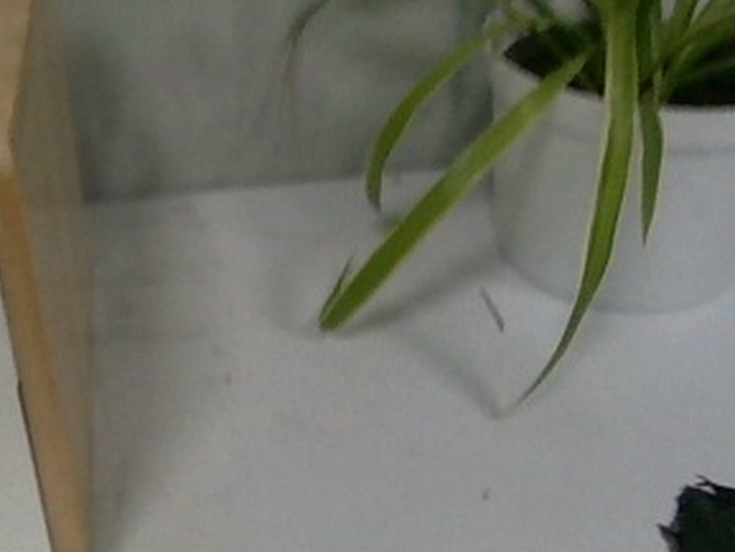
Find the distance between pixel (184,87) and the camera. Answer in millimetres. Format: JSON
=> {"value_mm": 642}
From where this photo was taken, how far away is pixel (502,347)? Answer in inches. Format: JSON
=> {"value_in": 22.6}
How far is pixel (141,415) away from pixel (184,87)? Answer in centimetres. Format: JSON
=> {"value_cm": 23.3}
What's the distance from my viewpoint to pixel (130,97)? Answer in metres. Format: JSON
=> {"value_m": 0.636}
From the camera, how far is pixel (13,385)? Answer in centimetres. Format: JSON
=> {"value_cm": 34.2}
